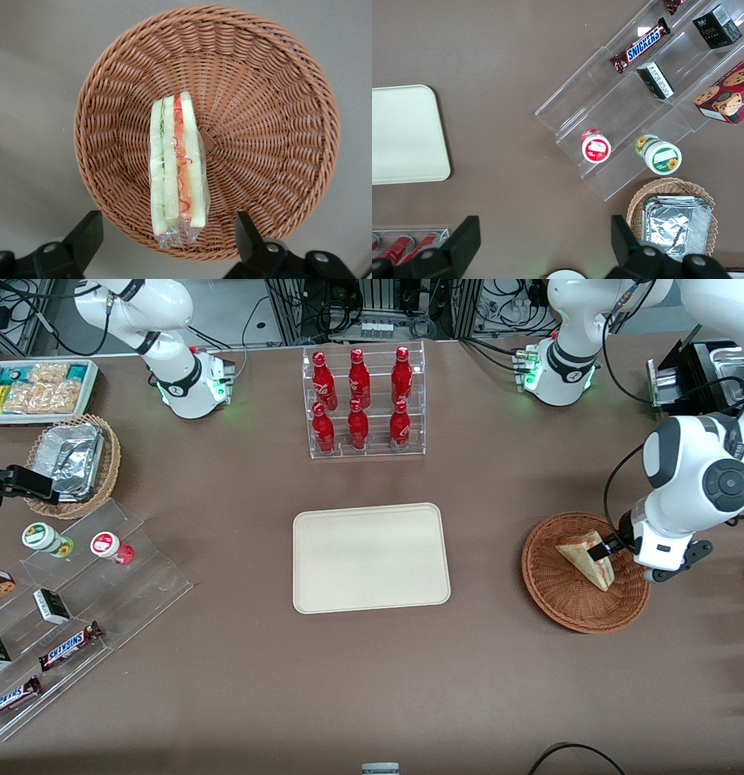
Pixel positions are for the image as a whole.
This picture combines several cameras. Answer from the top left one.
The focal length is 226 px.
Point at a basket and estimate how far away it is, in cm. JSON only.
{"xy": [267, 116], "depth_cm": 27.4}
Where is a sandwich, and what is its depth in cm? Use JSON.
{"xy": [175, 166], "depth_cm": 21.6}
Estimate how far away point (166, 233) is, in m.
0.19
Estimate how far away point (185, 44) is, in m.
0.25
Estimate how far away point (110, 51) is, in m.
0.23
